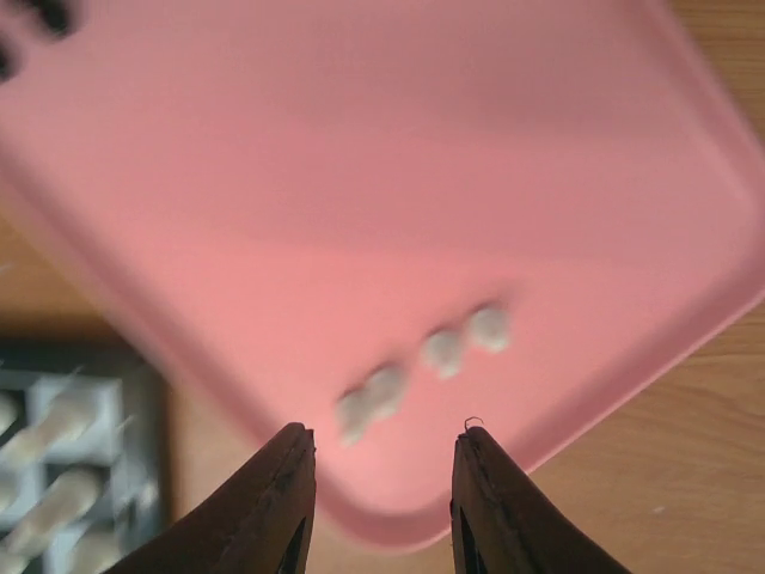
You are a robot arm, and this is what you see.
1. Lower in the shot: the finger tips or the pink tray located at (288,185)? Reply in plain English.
The finger tips are lower in the shot.
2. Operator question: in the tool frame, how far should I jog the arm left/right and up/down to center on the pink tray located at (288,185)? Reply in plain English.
It's 39 millimetres left and 29 millimetres up.
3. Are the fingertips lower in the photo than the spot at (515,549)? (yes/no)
No.
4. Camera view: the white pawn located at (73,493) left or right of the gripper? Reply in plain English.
It's left for the white pawn located at (73,493).
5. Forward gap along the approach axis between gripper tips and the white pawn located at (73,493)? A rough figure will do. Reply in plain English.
Roughly 60 millimetres.
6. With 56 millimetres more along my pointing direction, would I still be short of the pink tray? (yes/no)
yes
